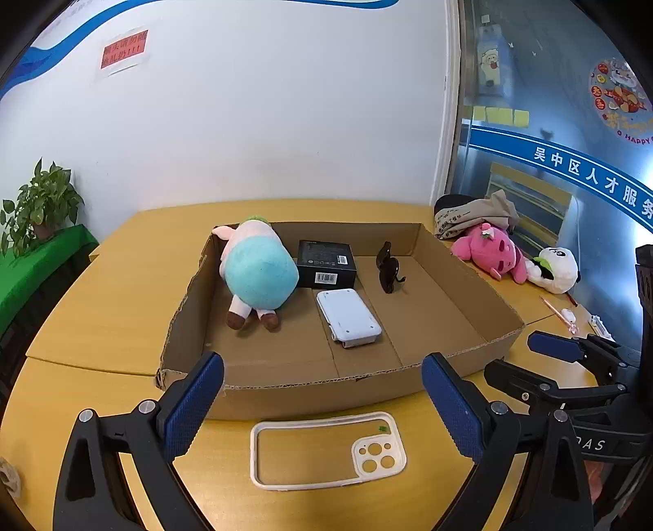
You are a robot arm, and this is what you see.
> Please report the distance between the lens and the point at (440, 253). Report lengths in centimeters. Tell me briefly.
Its depth is about 46.5 cm.
> I need the depth offset of the point at (373, 176) relative to the point at (271, 79), please. Report lengths in centimeters. Tell me briefly.
The point at (373, 176) is 30.4 cm farther back.
> Along the viewing direction, how far away is the point at (372, 161) (centimeters)? Tell me briefly.
Its depth is about 93.6 cm.
> what is distance between the point at (440, 253) and the point at (271, 79)
Report lengths in centimeters. Tell me briefly.
Just about 82.0 cm.
> For this image, determine the depth of the point at (171, 197). Report lengths in centimeters. Tell me briefly.
83.2 cm from the camera.
